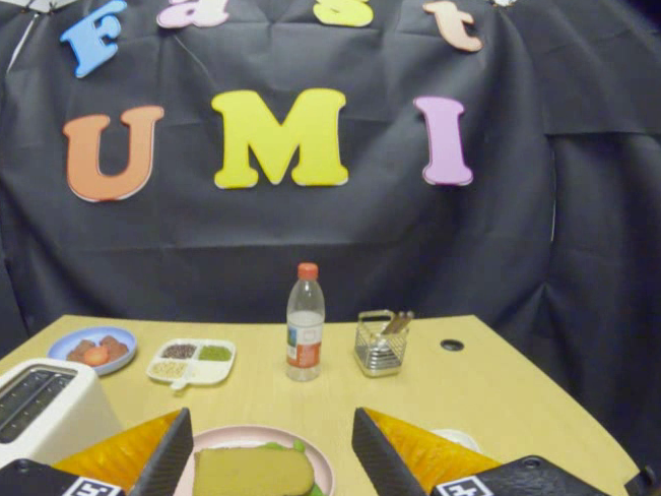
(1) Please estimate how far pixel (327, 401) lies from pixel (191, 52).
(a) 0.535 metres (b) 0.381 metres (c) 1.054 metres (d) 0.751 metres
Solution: (c) 1.054 metres
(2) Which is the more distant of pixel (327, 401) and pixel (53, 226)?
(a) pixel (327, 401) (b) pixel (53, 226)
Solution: (b) pixel (53, 226)
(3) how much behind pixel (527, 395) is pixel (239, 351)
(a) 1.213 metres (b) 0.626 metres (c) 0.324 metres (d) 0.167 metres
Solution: (d) 0.167 metres
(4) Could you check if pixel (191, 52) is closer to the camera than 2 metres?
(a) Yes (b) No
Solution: (a) Yes
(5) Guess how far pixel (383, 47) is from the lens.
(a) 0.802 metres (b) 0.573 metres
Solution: (a) 0.802 metres
